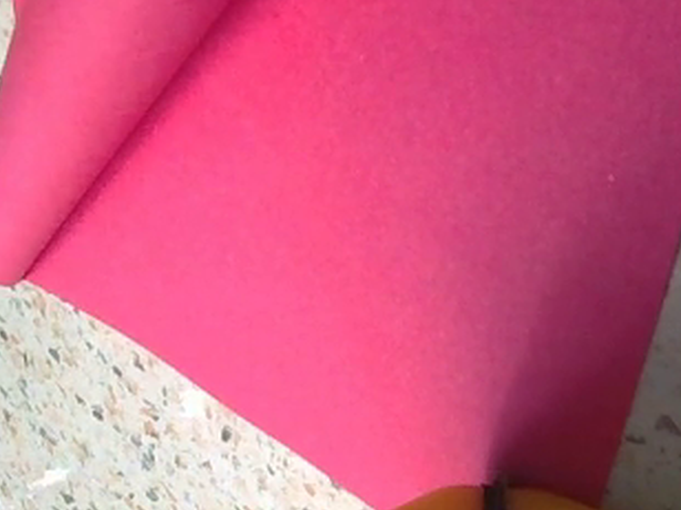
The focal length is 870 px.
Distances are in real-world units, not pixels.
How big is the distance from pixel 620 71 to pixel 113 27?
0.05 metres

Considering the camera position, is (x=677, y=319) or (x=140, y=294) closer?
(x=677, y=319)

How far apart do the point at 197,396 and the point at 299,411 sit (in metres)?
0.02

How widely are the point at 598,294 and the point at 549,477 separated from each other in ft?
0.07

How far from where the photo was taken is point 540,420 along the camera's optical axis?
0.09m

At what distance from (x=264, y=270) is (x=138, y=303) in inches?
1.18

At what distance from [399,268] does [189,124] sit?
0.03 meters

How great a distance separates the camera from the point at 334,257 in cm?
9.6

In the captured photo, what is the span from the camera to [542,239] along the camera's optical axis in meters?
0.08

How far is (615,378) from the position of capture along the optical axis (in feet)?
0.25

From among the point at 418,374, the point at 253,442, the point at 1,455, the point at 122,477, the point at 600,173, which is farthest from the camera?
the point at 1,455

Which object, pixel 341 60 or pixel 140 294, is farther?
pixel 140 294

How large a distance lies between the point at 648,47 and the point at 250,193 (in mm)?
52

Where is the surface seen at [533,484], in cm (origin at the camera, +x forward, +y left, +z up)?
(8.8, -2.0, -2.4)

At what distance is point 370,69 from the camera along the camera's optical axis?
0.08 m

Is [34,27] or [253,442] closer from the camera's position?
[34,27]

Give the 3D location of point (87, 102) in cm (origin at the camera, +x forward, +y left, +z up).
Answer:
(10.0, 2.7, 1.7)

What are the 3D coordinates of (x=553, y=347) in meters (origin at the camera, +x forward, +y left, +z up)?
(0.080, -0.020, -0.009)

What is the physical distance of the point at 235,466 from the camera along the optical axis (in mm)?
128

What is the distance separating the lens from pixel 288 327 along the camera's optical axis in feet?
0.35

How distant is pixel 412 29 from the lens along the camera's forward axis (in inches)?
3.04

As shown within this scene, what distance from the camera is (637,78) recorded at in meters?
0.07

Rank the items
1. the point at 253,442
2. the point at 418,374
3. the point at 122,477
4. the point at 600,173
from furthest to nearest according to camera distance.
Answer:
the point at 122,477 → the point at 253,442 → the point at 418,374 → the point at 600,173
